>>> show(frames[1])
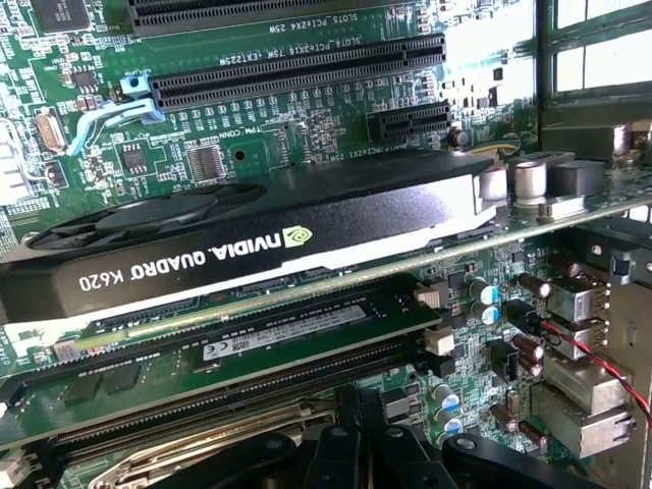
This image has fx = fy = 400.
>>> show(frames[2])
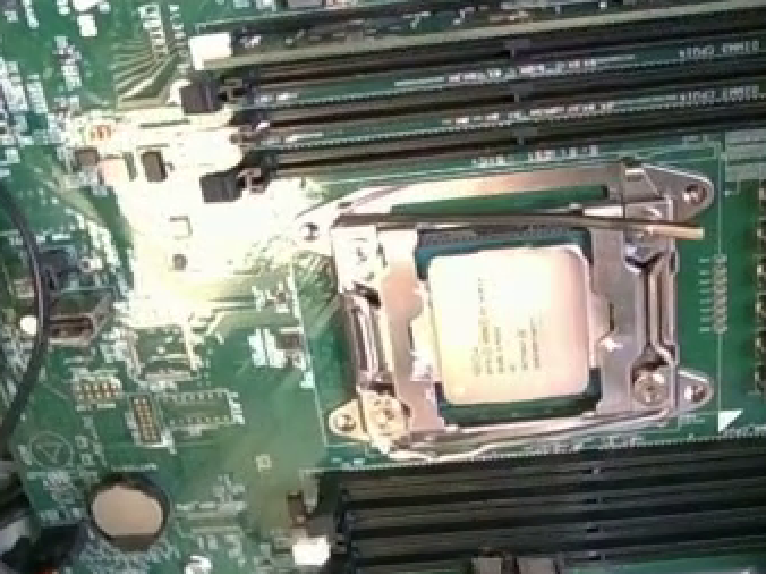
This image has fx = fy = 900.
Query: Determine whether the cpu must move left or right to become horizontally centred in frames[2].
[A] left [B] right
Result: [A] left
